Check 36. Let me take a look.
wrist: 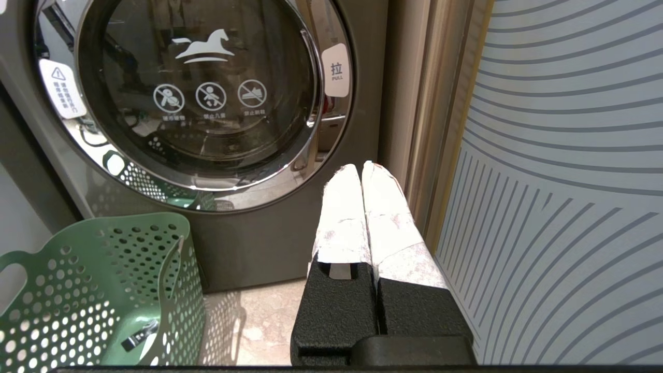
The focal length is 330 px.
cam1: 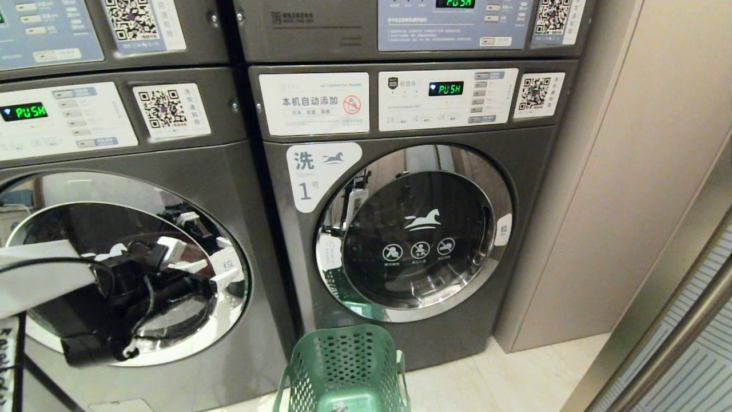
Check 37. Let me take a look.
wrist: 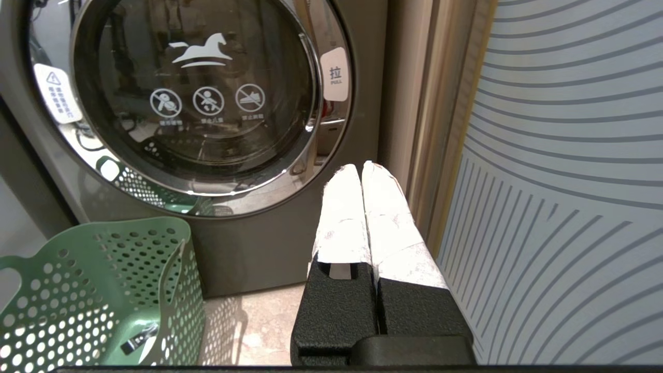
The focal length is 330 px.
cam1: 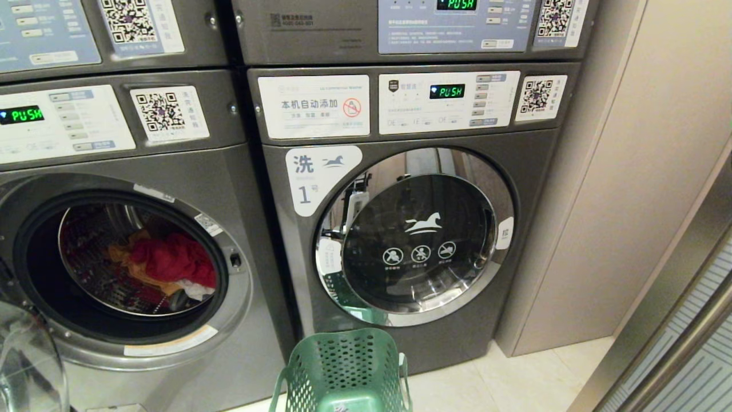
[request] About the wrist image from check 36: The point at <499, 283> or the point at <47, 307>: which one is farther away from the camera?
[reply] point at <47, 307>
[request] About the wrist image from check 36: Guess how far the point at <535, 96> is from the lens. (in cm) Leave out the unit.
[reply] 25.4
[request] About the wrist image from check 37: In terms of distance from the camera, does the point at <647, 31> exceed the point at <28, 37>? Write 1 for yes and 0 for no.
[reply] 0
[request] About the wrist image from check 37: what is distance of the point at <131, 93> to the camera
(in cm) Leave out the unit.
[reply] 57.8
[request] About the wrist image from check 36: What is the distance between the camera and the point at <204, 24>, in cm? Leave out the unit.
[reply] 55.3
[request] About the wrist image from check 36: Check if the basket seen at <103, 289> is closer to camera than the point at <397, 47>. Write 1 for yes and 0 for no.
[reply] 0
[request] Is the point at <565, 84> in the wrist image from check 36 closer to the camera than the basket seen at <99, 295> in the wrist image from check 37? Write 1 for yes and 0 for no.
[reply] 1
